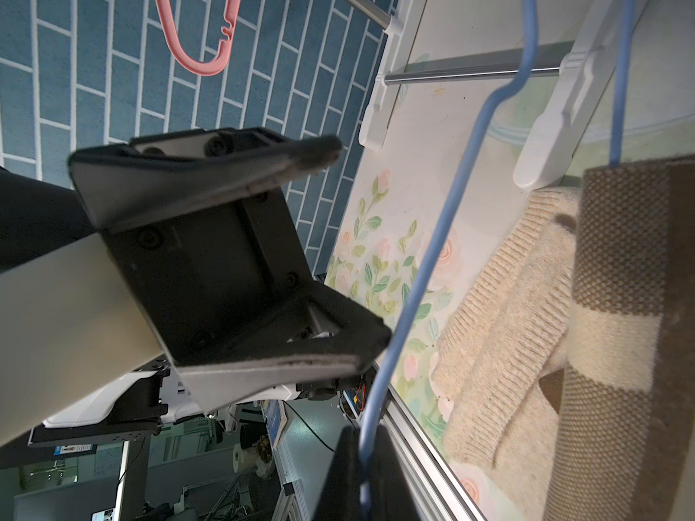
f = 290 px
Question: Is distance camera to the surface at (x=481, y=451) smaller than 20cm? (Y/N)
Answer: N.

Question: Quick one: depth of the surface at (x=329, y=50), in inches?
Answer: 24.1in.

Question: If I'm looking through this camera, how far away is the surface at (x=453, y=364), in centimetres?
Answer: 39.7cm.

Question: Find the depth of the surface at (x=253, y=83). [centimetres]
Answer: Somewhere near 57.9cm.

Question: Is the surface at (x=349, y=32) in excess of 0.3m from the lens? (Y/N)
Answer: Y.

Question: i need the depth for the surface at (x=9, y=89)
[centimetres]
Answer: Roughly 44.7cm.

